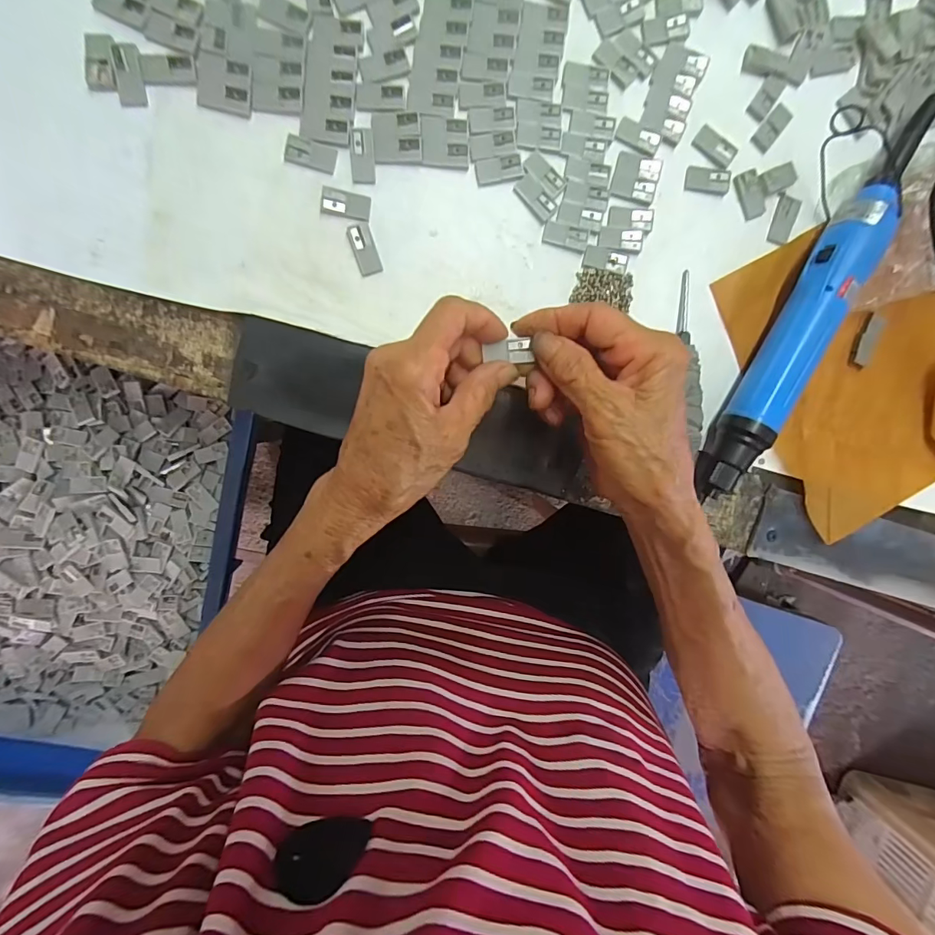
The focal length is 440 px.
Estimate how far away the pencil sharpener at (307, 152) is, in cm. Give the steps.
Edges: (284, 147), (336, 162)
True span parallel to the image plane ~ 3.1 cm
Span in pixels = sqrt((336 - 284)**2 + (162 - 147)**2) = 54 px
Distance from the camera = focal length * true span / span in pixels = 440 * 3.1 / 54 = 25.3 cm
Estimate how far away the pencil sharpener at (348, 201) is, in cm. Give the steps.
Edges: (320, 199), (370, 210)
True span parallel to the image plane ~ 3.0 cm
Span in pixels = sqrt((370 - 320)**2 + (210 - 199)**2) = 51 px
Distance from the camera = focal length * true span / span in pixels = 440 * 3.0 / 51 = 25.9 cm
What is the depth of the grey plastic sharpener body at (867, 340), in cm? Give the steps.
Edges: (878, 312), (856, 369)
True span parallel to the image plane ~ 4.2 cm
Span in pixels = sqrt((878 - 856)**2 + (369 - 312)**2) = 61 px
Distance from the camera = focal length * true span / span in pixels = 440 * 4.2 / 61 = 30.3 cm
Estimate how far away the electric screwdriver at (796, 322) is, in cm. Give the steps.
Edges: (888, 183), (703, 499)
True span parallel to the image plane ~ 23.4 cm
Span in pixels = sqrt((888 - 703)**2 + (499 - 183)**2) = 366 px
Distance from the camera = focal length * true span / span in pixels = 440 * 23.4 / 366 = 28.1 cm
